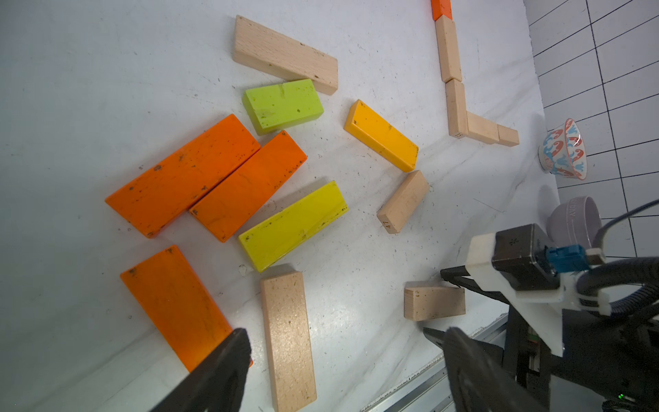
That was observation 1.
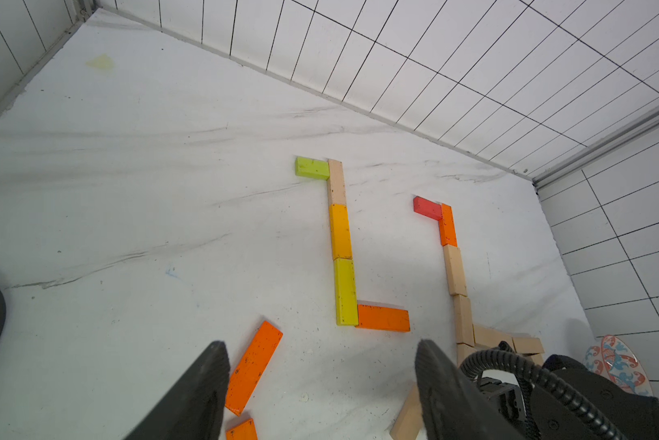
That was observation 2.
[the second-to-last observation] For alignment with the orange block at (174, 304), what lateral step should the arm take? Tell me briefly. Something like 98 millimetres left.
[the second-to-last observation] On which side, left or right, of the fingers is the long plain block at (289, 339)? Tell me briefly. Going by the photo, left.
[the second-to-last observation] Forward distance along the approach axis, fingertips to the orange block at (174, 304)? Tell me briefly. 35 millimetres from the fingertips.
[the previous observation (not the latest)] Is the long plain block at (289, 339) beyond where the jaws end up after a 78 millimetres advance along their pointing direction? No.
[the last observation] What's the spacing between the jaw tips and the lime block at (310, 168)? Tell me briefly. 394 millimetres away.
